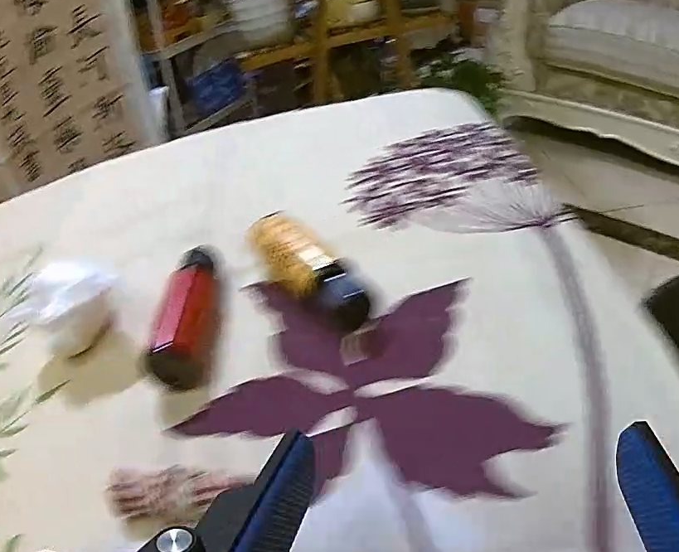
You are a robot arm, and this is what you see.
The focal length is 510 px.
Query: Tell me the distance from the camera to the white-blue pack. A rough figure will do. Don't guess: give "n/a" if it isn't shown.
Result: n/a
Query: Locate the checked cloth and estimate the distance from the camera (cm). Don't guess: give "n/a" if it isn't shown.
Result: n/a
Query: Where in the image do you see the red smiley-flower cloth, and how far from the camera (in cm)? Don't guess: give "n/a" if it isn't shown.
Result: n/a
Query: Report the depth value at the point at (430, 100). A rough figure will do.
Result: 37 cm
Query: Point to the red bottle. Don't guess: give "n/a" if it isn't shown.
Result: (183, 322)
